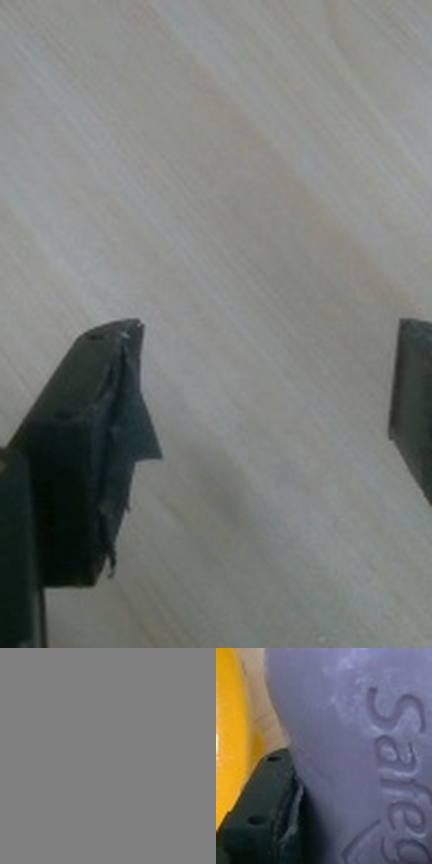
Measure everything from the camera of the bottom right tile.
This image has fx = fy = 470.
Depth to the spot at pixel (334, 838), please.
~8.1cm
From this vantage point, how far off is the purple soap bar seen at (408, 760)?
~7.2cm
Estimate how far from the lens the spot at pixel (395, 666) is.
~6.9cm
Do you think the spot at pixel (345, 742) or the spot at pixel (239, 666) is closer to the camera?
the spot at pixel (345, 742)
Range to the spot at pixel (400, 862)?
~7.6cm
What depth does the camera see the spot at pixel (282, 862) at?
~7.5cm
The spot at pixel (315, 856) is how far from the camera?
~8.6cm
